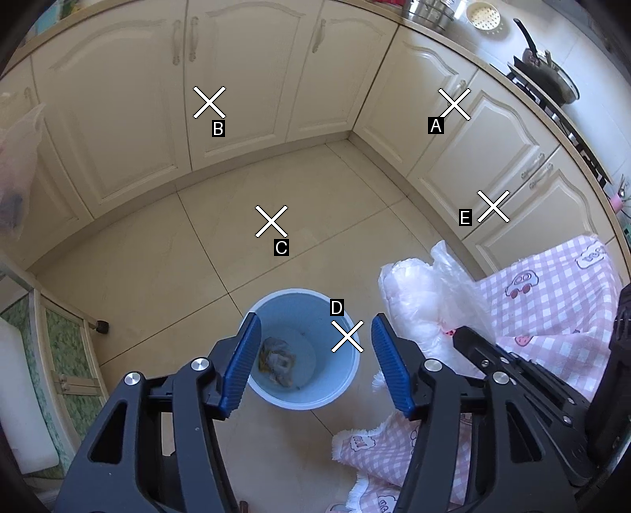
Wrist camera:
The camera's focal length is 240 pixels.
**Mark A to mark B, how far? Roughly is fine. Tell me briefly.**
About 892 millimeters, straight-line.

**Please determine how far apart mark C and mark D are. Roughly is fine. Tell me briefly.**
532 millimeters or so.

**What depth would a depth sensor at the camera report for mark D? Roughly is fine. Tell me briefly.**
It's roughly 492 millimeters from the lens.

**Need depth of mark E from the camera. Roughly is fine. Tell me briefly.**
I'd estimate 785 millimeters.

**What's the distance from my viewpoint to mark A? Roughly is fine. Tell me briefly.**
About 702 millimeters.

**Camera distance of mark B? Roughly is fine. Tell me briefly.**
596 millimeters from the camera.

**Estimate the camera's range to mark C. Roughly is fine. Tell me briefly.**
It's roughly 872 millimeters from the lens.

